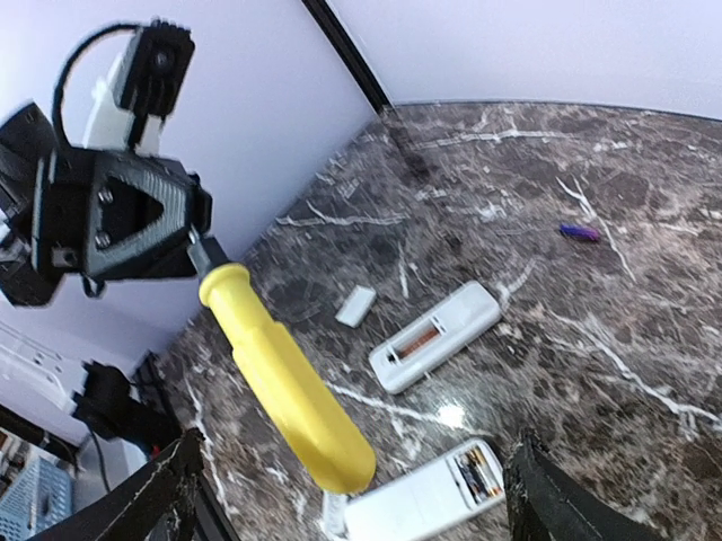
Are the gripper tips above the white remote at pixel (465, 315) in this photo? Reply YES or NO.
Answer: NO
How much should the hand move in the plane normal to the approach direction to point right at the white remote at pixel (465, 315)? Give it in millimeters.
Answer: right 104; down 96
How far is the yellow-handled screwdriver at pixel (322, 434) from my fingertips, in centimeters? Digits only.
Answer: 1.2
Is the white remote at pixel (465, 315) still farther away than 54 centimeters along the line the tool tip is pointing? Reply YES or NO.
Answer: NO
